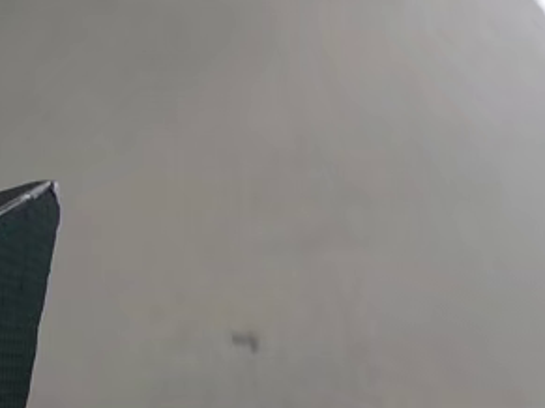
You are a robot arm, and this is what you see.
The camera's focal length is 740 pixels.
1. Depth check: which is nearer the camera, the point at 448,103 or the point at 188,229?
the point at 188,229
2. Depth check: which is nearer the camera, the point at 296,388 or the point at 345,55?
the point at 296,388
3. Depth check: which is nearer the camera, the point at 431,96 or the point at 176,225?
the point at 176,225
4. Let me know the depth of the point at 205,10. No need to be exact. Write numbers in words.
three hundred eleven millimetres
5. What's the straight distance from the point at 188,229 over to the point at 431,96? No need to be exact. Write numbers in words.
one hundred fifteen millimetres
